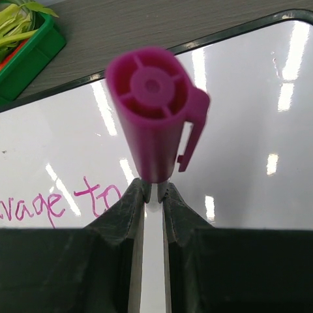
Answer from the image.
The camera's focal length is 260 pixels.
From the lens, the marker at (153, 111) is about 54 millimetres away.
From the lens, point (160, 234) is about 198 millimetres away.
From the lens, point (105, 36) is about 478 millimetres away.
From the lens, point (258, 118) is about 152 millimetres away.
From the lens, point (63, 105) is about 196 millimetres away.
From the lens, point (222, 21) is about 379 millimetres away.
